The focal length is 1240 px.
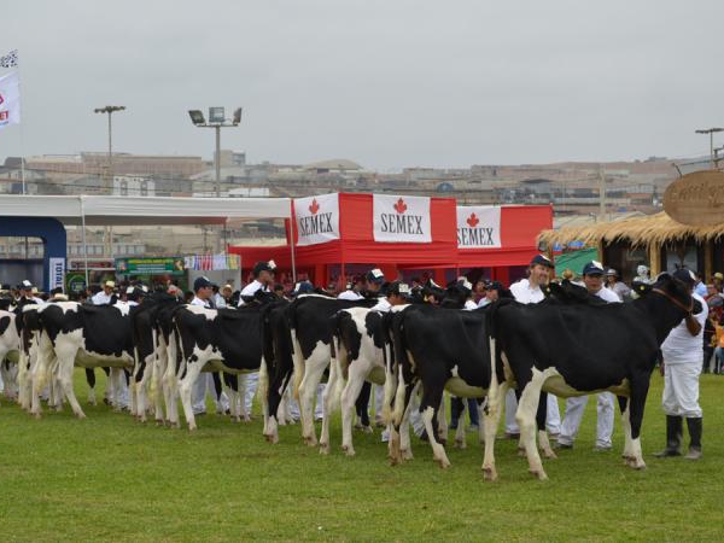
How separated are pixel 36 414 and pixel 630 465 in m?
9.66

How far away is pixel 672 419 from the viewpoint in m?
13.3

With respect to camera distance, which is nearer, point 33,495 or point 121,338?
point 33,495

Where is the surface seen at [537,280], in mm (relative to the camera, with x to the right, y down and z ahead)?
(1997, 103, 14245)

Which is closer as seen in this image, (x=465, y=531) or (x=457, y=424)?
(x=465, y=531)

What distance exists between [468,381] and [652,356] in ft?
6.30

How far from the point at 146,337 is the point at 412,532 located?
9.59m

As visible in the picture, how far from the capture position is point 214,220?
38.0m

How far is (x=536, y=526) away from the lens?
31.1 feet

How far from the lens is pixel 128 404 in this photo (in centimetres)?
2008

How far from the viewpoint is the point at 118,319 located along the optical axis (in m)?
19.1

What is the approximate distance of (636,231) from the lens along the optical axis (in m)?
29.9

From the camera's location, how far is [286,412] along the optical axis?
17.8 metres

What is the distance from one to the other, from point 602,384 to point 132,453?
18.0 feet

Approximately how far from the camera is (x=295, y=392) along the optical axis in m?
15.0

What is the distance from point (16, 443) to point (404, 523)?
23.5ft

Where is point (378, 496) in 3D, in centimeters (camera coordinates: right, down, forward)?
(14, 199, 1104)

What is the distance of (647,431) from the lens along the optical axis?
15.8m

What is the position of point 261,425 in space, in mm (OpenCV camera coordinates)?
(-1401, 2140, 17273)

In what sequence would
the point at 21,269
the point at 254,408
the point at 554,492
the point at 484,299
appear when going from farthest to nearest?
the point at 21,269 → the point at 254,408 → the point at 484,299 → the point at 554,492

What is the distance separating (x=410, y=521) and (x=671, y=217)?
18.9 m

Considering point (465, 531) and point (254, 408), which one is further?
point (254, 408)

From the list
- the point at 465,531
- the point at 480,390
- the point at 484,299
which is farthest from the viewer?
the point at 484,299
